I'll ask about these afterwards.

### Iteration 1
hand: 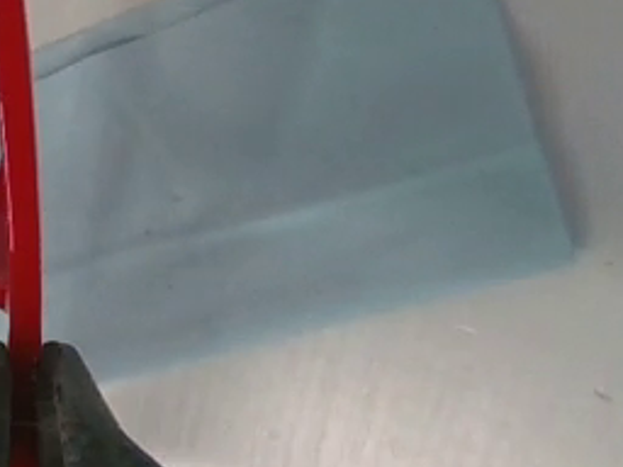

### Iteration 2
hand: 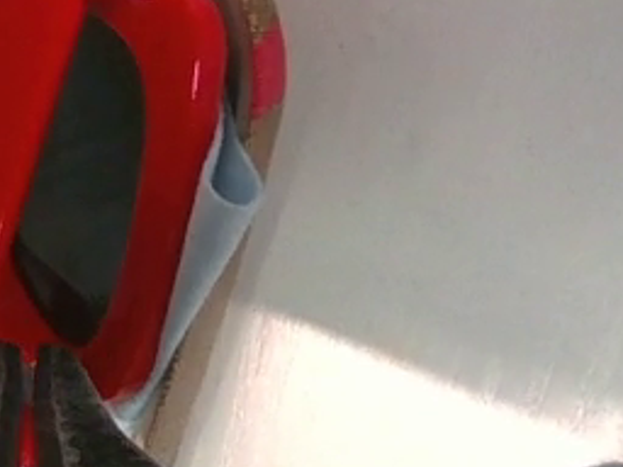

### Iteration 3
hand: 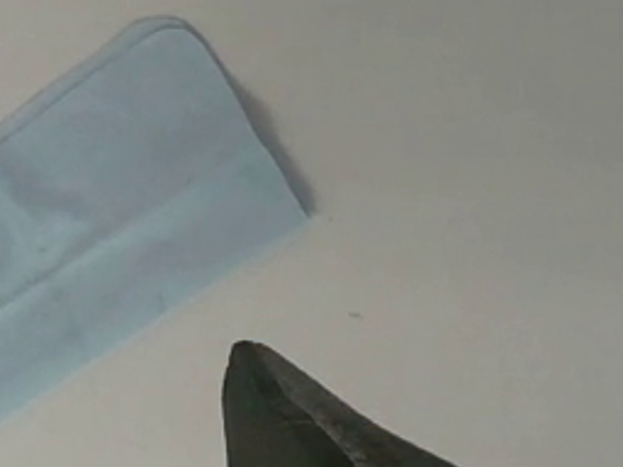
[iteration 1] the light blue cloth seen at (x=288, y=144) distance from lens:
19.8 cm.
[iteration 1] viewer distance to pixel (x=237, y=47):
19.6 cm.

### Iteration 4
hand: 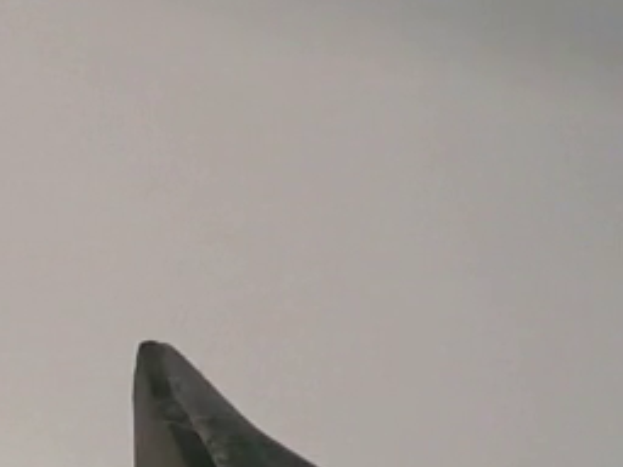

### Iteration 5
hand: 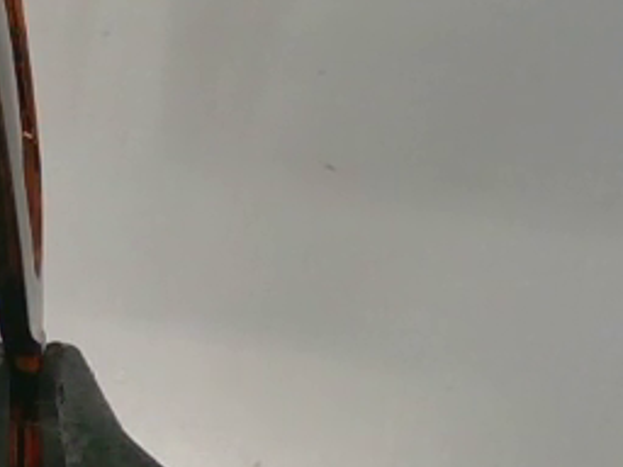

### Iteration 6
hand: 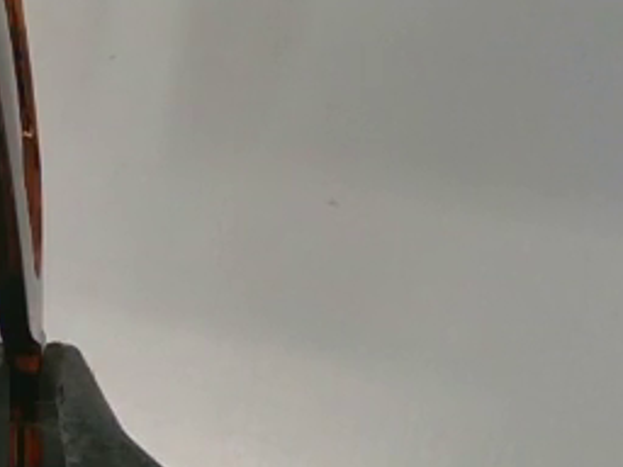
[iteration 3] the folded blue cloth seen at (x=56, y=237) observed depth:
27.0 cm.
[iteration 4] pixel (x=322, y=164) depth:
25.2 cm.
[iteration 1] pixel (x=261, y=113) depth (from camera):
19.7 cm.
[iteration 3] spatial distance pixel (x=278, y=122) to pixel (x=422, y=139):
3.4 cm.
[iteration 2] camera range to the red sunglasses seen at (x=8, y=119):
11.8 cm.
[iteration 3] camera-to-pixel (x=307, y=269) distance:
25.9 cm.
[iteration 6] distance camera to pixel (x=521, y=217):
26.4 cm.
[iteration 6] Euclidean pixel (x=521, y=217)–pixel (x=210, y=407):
8.8 cm.
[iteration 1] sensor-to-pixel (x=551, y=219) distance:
19.0 cm.
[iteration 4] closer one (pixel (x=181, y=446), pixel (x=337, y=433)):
Pixel (x=181, y=446).
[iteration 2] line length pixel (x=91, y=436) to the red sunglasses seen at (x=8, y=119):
3.9 cm.
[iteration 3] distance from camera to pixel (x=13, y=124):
27.4 cm.
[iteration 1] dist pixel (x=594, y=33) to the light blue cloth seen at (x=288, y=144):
5.3 cm.
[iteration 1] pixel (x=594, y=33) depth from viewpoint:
18.5 cm.
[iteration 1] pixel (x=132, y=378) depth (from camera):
21.4 cm.
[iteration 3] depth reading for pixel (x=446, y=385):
25.2 cm.
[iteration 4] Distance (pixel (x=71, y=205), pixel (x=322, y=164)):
6.1 cm.
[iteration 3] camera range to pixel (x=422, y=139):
25.5 cm.
